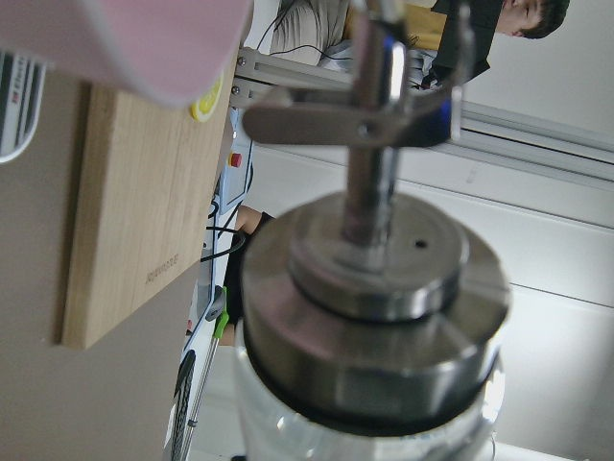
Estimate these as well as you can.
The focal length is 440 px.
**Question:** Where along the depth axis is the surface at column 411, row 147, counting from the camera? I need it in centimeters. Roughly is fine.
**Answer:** 15

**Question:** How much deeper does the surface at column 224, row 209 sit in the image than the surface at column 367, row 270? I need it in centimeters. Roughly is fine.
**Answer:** 80

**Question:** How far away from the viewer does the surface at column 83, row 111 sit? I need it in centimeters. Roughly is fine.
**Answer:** 26

